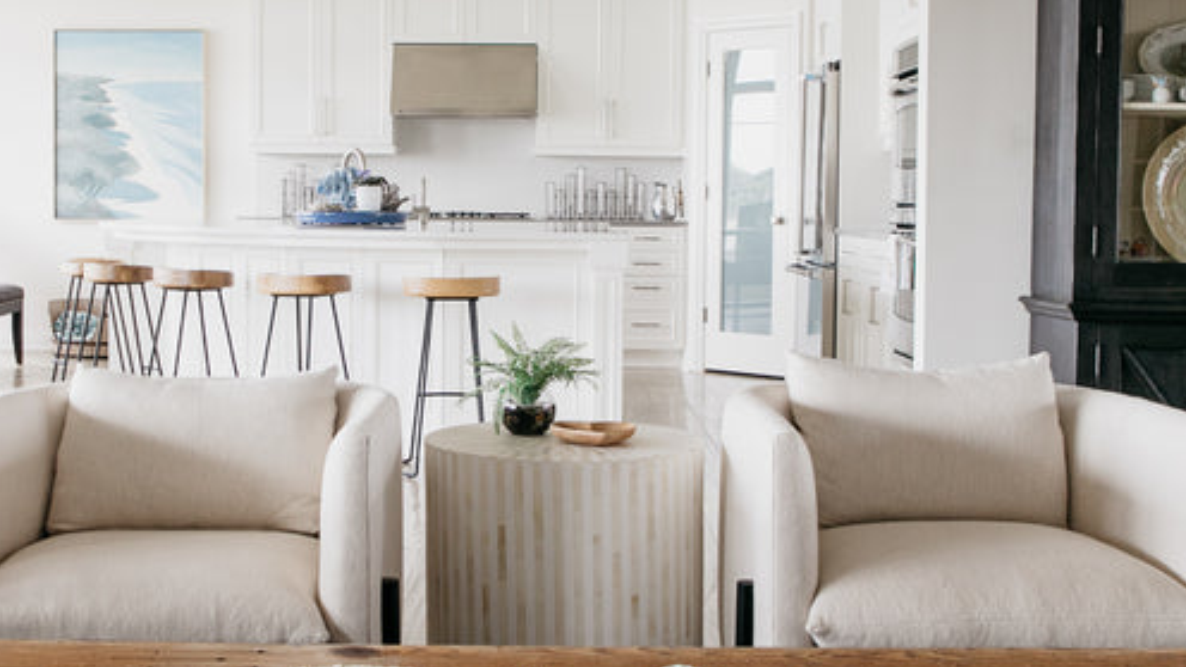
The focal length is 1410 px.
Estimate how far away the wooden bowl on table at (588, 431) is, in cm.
294.5
